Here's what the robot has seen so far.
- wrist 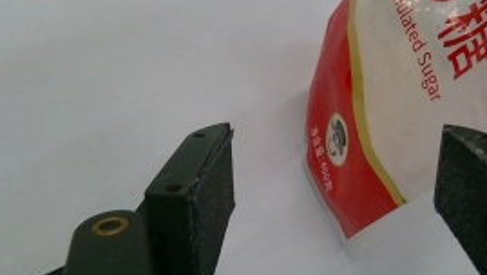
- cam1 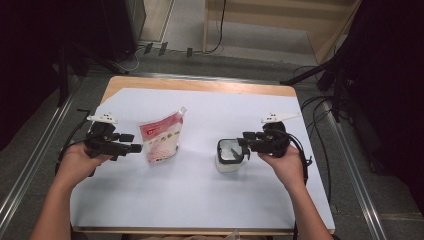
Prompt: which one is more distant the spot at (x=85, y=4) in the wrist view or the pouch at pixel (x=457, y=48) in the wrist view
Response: The spot at (x=85, y=4) in the wrist view

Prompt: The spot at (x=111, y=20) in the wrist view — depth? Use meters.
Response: 0.21 m

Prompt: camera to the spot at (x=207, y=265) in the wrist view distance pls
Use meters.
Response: 0.08 m

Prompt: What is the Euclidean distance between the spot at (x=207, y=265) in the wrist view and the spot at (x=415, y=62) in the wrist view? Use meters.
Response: 0.09 m

